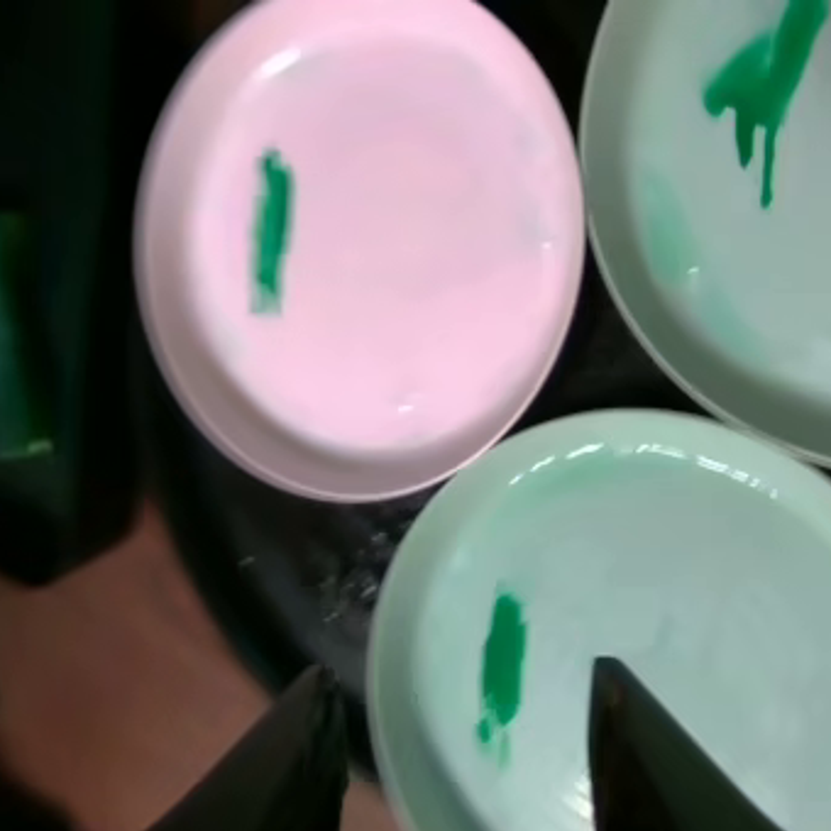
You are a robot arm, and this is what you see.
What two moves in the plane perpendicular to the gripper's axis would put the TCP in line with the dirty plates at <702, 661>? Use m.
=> 0.078 metres to the right; 0.095 metres down
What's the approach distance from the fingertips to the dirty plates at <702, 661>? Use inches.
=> approx. 4.9 inches
